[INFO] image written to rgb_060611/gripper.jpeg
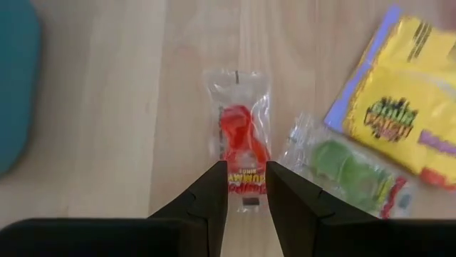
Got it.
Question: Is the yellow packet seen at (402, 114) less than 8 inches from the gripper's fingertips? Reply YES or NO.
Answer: YES

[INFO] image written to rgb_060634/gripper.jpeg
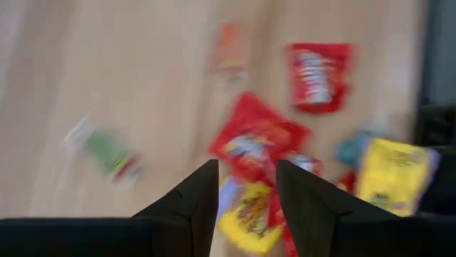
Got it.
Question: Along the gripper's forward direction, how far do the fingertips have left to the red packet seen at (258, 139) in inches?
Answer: about 4.3 inches

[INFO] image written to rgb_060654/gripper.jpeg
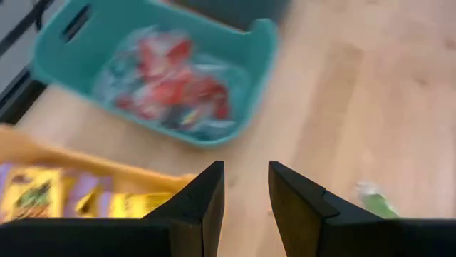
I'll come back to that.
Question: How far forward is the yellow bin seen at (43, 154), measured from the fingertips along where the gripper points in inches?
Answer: about 3.5 inches

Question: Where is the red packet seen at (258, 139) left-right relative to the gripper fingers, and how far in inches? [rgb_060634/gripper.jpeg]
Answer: right: 0.7 inches

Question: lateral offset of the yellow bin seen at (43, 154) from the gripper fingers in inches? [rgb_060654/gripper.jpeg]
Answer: left: 7.0 inches

